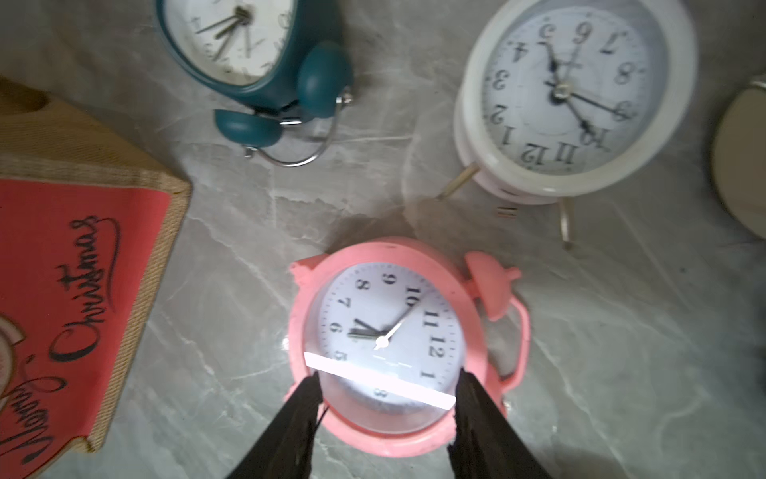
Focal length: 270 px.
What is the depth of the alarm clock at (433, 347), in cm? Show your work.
Real size: about 13.8 cm
Endpoints: (289, 347), (528, 347)
Size in pixels = 528 - 289 = 239 px
Distance from the camera = focal length * real size / size in pixels = 270 * 13.8 / 239 = 15.6 cm
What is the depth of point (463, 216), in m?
0.163
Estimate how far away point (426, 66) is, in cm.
16.3
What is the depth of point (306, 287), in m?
0.144
